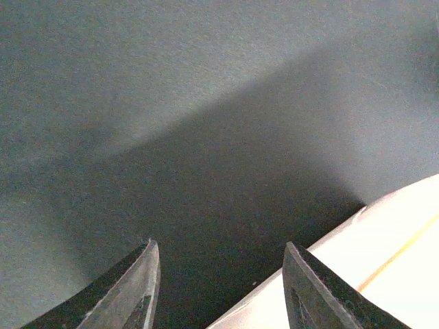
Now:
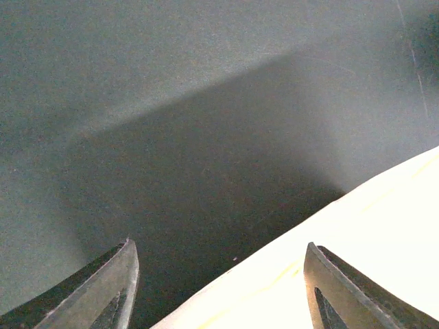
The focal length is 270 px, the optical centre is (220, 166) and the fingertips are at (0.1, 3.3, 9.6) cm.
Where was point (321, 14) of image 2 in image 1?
[348, 9]
